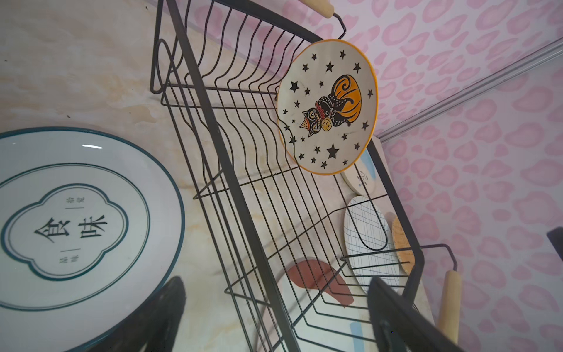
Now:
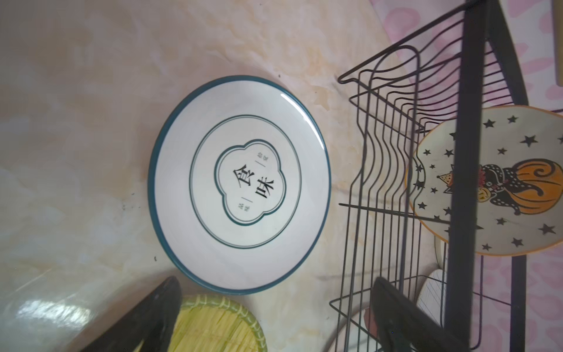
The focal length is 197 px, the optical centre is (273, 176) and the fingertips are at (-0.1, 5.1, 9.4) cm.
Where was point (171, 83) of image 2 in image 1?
out of view
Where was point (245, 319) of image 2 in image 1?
out of view
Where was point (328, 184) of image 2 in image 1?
[174, 187]
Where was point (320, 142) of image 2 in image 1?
[142, 155]
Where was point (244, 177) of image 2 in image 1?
[55, 231]
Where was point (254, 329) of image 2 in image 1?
out of view
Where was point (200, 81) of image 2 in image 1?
out of view
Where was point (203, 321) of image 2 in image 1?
out of view
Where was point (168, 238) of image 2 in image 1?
out of view
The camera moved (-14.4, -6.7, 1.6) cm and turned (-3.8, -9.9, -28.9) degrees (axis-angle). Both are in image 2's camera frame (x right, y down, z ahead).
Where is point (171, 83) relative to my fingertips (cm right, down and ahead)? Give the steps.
In image 1: out of view, so can't triangulate
Depth ≈ 17.6 cm
Right of the camera ≈ -9.2 cm
Down from the camera ≈ -7.7 cm
From the fingertips = (right, down, depth) − fingertips = (-9.2, -7.7, 17.6) − (-0.1, 5.1, 9.4) = (-9.1, -12.8, 8.2) cm
Would closing now pinch that exact spot? no
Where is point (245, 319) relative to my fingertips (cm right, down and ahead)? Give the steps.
In image 1: out of view, so can't triangulate
Depth ≈ 19.3 cm
Right of the camera ≈ -2.7 cm
Down from the camera ≈ 13.1 cm
From the fingertips = (right, down, depth) − fingertips = (-2.7, 13.1, 19.3) − (-0.1, 5.1, 9.4) = (-2.6, 8.0, 9.9) cm
Would closing now pinch that exact spot? no
